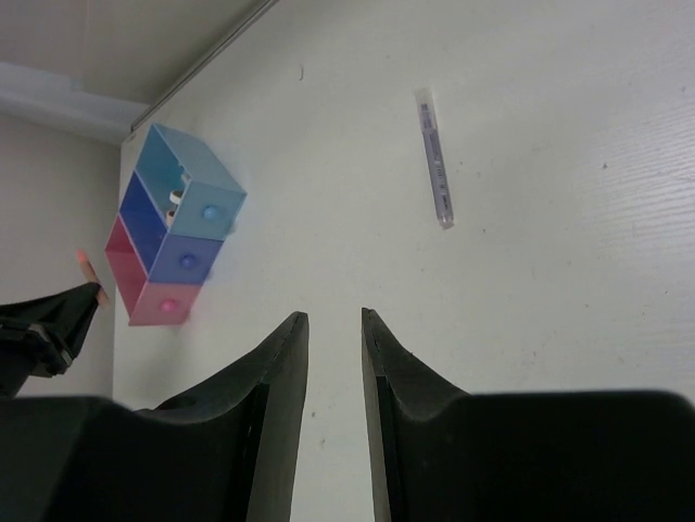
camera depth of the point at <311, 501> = 40.2 centimetres
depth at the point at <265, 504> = 8.0 centimetres
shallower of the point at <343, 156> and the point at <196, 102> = The point at <343, 156>
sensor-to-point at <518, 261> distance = 29.1 centimetres
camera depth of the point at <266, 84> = 52.1 centimetres
